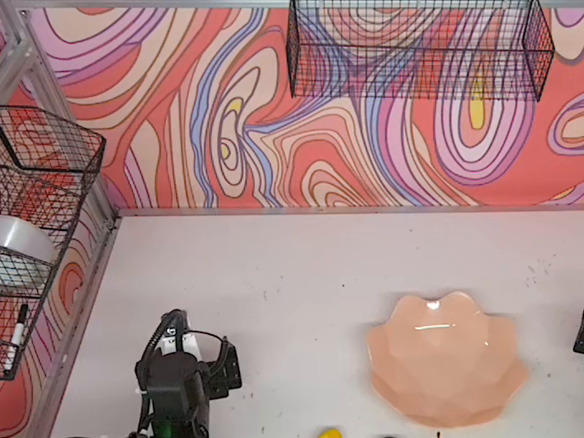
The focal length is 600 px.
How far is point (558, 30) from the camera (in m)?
1.003
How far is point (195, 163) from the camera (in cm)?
118.9
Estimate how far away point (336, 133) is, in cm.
115.5
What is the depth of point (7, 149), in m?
0.888
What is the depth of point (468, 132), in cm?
115.1
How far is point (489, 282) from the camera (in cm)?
113.0
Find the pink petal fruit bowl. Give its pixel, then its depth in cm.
(449, 361), 101.0 cm
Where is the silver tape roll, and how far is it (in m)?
(15, 241), 0.751 m
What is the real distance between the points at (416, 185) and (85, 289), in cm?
68.6
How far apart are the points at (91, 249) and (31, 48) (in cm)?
40.6
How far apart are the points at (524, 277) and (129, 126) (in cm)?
78.5
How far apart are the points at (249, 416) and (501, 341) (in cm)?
43.2
